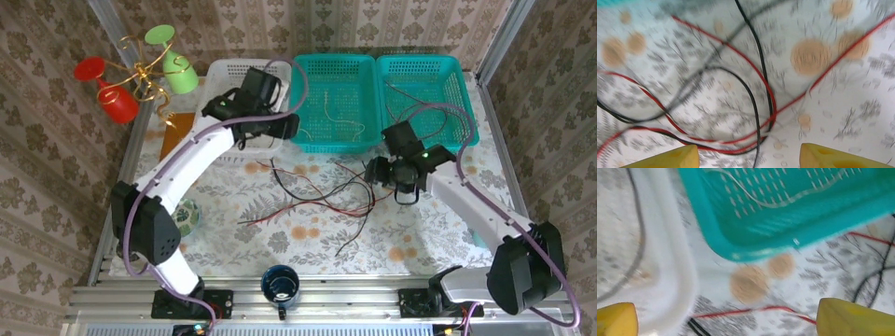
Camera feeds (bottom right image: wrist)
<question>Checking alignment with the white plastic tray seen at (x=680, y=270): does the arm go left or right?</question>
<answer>left</answer>
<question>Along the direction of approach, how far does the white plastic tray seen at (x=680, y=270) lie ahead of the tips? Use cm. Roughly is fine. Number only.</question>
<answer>9</answer>
